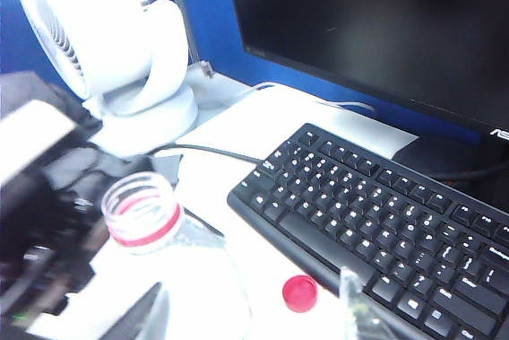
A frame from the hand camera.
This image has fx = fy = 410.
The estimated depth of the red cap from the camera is 37.2 centimeters.
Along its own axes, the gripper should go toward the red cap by 1.3 centimeters right and 24.3 centimeters down.
